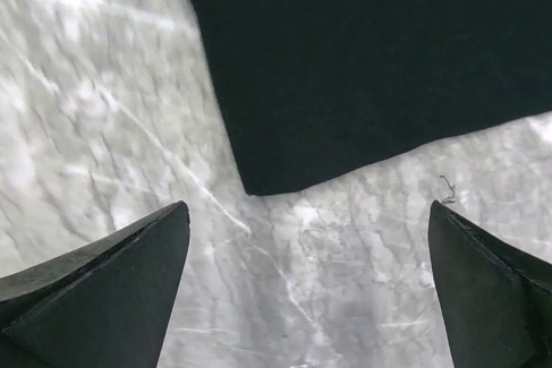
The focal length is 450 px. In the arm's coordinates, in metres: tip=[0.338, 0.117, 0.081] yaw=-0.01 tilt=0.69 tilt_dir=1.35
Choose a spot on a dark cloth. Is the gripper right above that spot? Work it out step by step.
Dark cloth: at (379, 23)
Going straight down, the gripper lands at: (288, 172)
Gap right in the image ≈ 0.041 m
Gap up in the image ≈ 0.067 m
Image right, in the arm's axes = (cos(yaw), sin(yaw)) = (cos(-0.01), sin(-0.01)) = (1.000, -0.010)
Image up, in the arm's axes = (-sin(yaw), cos(yaw)) = (0.010, 1.000)
Move = gap right × image right + gap up × image up = 0.041 × (1.000, -0.010) + 0.067 × (0.010, 1.000) = (0.042, 0.067) m
Target = tip + move = (0.338, 0.117) + (0.042, 0.067) = (0.380, 0.184) m
Length of the move = √(0.042² + 0.067²) = 0.079 m
Lined up (within 0.02 m)? 0.079 ≥ 0.02, so no
